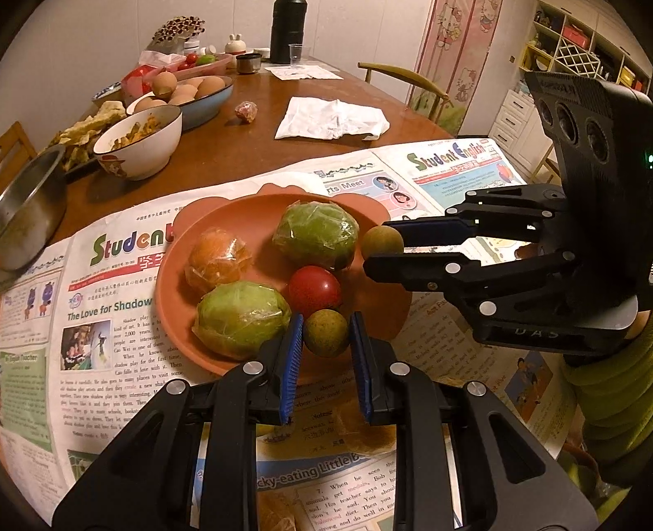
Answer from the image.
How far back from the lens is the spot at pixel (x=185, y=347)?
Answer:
11.2 cm.
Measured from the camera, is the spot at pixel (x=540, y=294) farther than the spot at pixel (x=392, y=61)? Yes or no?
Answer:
No.
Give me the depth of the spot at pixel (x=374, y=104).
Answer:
41.6 cm.
